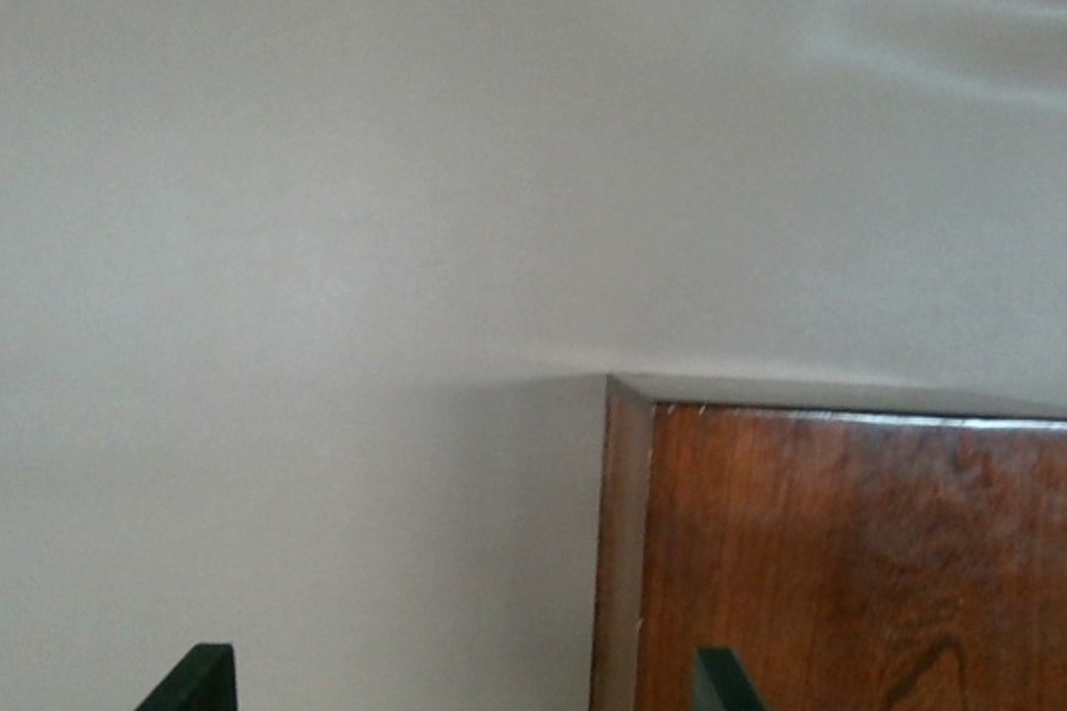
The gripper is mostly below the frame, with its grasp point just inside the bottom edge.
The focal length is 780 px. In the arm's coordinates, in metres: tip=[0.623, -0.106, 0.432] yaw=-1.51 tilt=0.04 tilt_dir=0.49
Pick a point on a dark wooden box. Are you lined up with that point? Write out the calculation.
Dark wooden box: pixel (919, 565)
Going straight down, the gripper lands at: (509, 444)
Error right in the image ≈ 0.210 m
Error up in the image ≈ -0.040 m
Image right, in the arm's axes = (cos(yaw), sin(yaw)) = (cos(-1.51), sin(-1.51)) = (0.061, -0.998)
Image up, in the arm's axes = (-sin(yaw), cos(yaw)) = (0.998, 0.061)
Move = error right · image right + error up · image up = 0.210 · (0.061, -0.998) + (-0.040) · (0.998, 0.061) = (-0.027, -0.212) m
New position = tip + move = (0.623, -0.106) + (-0.027, -0.212) = (0.596, -0.318) m
Distance to move = √((-0.027)² + (-0.212)²) = 0.214 m
Lined up (within 0.02 m)? 0.214 ≥ 0.02, so no
